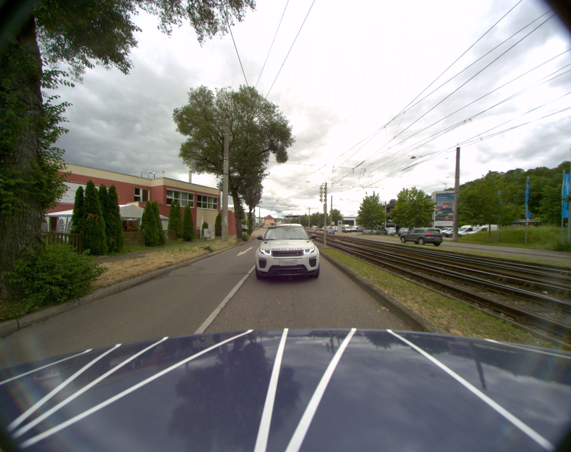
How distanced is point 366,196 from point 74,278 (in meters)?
48.2

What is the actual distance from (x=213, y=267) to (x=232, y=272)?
1.52 metres

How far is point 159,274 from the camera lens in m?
6.98

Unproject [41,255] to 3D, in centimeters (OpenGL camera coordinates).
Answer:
(-482, -53, -395)

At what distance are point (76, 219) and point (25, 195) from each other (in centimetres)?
739

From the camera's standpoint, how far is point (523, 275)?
7044mm

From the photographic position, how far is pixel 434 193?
53056 mm

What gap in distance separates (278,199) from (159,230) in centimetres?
4669

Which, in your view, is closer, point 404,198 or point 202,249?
point 202,249

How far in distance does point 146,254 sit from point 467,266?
16.3m

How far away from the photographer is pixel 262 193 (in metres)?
27.3

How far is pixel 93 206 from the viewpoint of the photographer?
9.32 meters

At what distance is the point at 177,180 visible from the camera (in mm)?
24420

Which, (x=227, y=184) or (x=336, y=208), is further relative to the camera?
(x=336, y=208)

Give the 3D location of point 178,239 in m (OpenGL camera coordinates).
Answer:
(-9.25, -0.94, -17.16)

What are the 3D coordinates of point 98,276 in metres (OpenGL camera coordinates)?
(-4.41, -1.12, -4.70)

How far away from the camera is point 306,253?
5.47m

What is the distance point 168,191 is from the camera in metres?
28.3

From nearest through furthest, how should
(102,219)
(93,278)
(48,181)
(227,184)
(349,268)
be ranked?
(48,181), (93,278), (349,268), (102,219), (227,184)

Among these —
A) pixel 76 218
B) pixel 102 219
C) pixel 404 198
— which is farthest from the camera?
pixel 404 198

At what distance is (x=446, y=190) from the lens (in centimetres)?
5137

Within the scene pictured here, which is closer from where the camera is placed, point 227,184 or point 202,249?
point 202,249

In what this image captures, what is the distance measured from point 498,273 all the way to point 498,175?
824 inches
